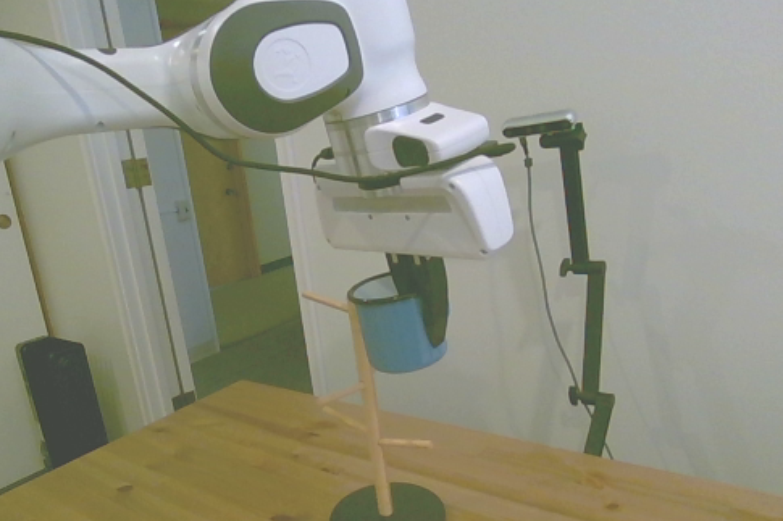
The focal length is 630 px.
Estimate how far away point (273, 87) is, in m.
0.42
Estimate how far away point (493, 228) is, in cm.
47.2
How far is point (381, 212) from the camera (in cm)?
54.5
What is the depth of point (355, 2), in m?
0.45
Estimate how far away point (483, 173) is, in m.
0.47
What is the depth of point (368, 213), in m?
0.56
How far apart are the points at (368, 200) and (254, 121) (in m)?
0.15
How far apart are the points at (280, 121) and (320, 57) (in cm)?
5.1
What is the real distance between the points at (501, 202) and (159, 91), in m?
0.28
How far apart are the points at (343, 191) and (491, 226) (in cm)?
15.4
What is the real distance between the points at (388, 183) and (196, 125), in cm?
16.5
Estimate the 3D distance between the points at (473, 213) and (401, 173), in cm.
6.7
